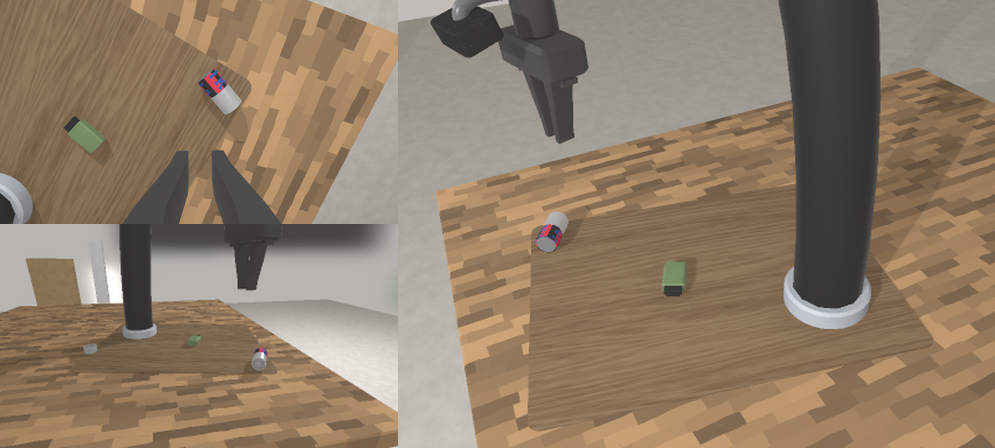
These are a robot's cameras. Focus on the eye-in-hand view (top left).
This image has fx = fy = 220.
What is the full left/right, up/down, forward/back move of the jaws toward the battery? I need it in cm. 2.2 cm right, 2.7 cm up, 12.0 cm forward
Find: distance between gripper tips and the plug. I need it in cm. 19.4 cm
